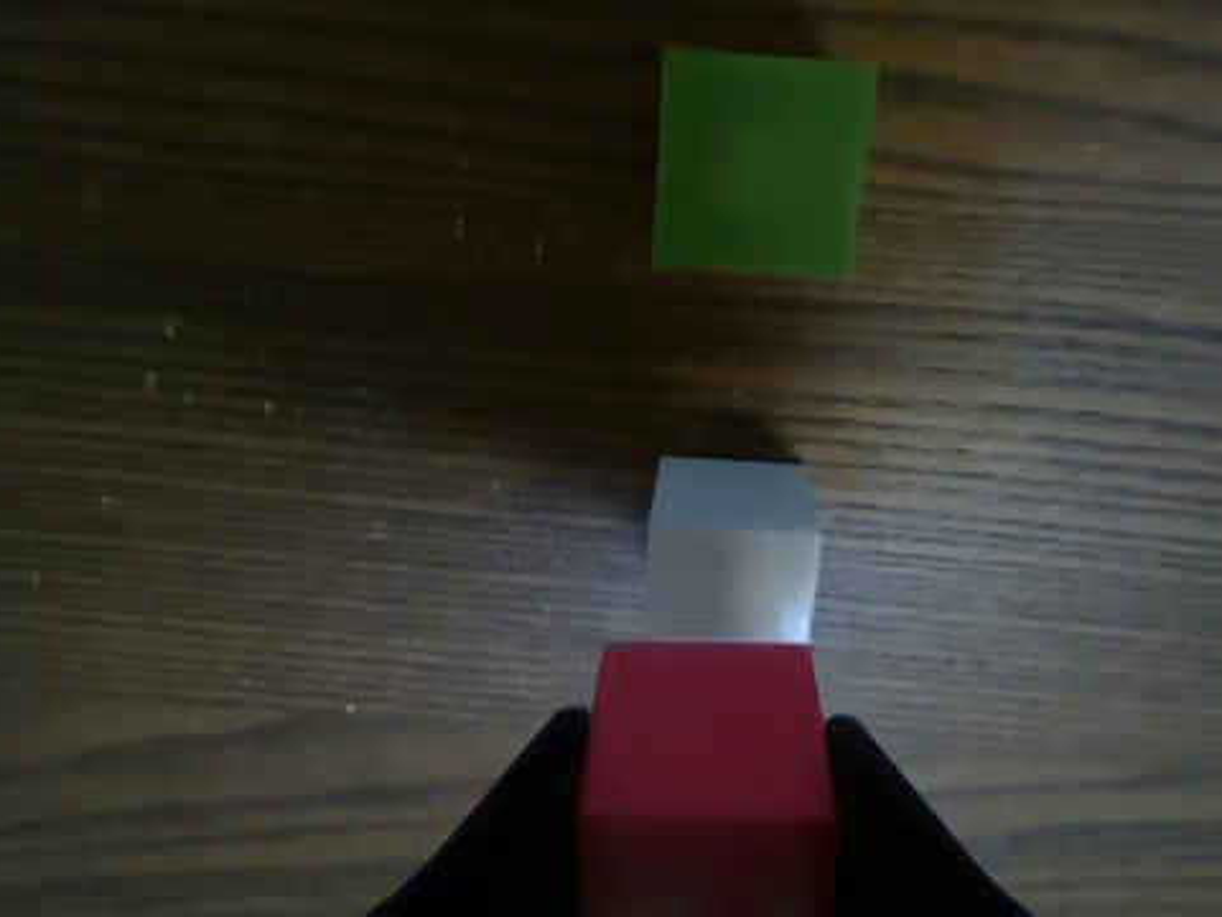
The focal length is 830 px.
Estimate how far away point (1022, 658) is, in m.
0.16
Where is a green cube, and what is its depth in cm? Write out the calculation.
Pixel: (767, 161)
Endpoints: (757, 272), (772, 56)
Apparent size = sqrt((772 - 757)^2 + (272 - 56)^2) = 217 px
Actual size: about 2.5 cm
Depth = focal length * actual size / apparent size = 830 * 2.5 / 217 = 9.6 cm
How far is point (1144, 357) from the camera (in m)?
0.14
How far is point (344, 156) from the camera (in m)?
0.13
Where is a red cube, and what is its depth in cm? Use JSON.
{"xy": [711, 727], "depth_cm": 8.6}
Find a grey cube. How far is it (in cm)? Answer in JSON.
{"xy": [734, 546], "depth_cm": 12.2}
